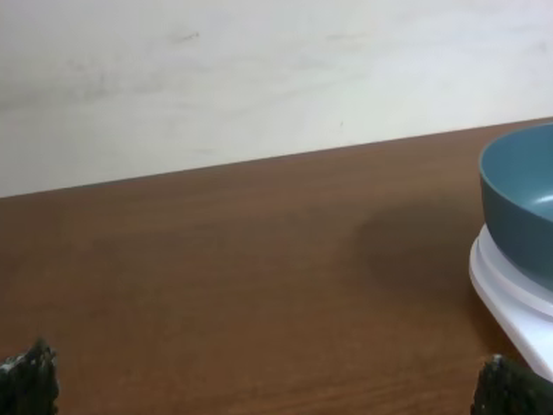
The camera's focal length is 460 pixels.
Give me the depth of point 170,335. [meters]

Roughly 0.348 m.

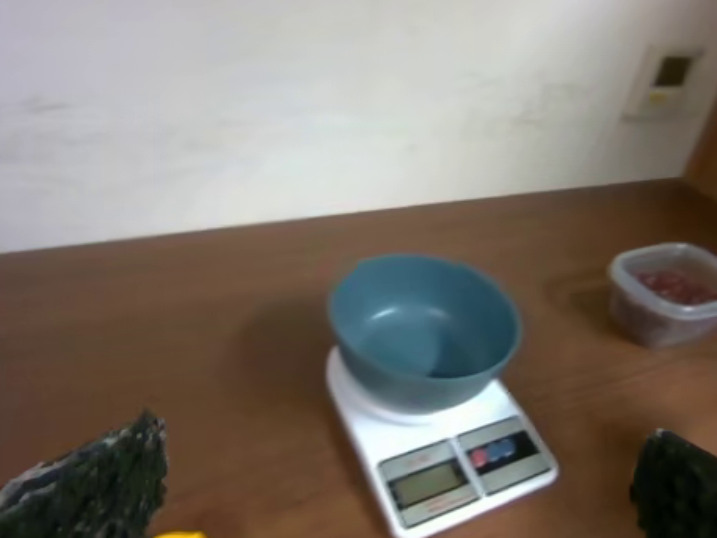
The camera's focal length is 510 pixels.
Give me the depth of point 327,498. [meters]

Roughly 0.404 m.

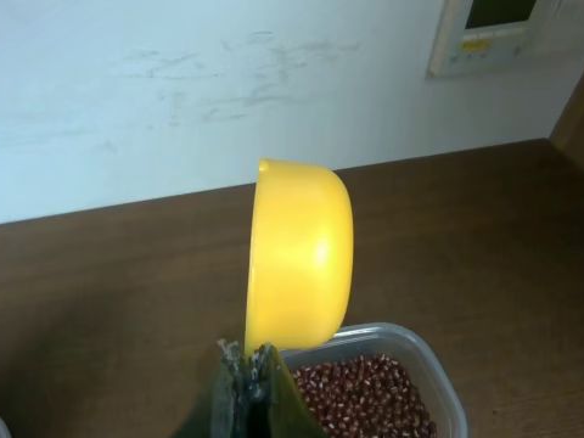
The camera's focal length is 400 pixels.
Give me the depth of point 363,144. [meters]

Roughly 0.584 m.

